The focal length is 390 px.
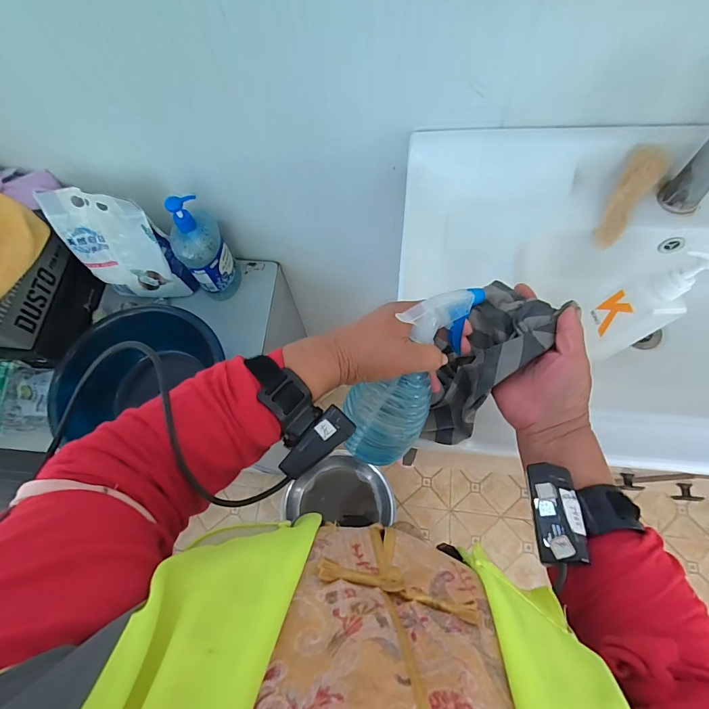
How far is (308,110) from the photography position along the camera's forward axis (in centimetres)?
59.9

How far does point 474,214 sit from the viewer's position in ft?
1.996

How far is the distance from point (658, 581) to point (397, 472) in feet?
3.293

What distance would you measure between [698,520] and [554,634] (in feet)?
4.487

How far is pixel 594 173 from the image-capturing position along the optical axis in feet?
1.931

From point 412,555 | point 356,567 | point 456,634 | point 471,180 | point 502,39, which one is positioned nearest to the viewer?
point 456,634

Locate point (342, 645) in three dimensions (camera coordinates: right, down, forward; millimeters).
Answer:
(-5, 125, 167)

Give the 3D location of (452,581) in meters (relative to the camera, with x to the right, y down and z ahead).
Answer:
(0.057, 0.132, 0.226)

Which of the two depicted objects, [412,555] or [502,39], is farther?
[502,39]

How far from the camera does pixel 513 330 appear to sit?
38.8cm

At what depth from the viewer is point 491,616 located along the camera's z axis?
204 mm

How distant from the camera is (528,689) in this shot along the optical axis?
165 millimetres

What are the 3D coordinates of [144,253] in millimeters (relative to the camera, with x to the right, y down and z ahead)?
(-447, -215, 826)

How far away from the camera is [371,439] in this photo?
1.305 feet

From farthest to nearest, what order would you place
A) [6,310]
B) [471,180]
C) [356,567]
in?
[6,310] → [471,180] → [356,567]

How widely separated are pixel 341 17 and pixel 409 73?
0.359ft

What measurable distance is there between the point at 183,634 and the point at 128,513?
0.354ft

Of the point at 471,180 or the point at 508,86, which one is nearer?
the point at 508,86

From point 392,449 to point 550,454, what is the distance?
147 millimetres

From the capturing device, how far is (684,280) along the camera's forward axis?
44.1 centimetres

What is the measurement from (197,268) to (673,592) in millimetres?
850

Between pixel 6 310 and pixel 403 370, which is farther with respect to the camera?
pixel 6 310

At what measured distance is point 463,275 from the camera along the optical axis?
1.943 feet
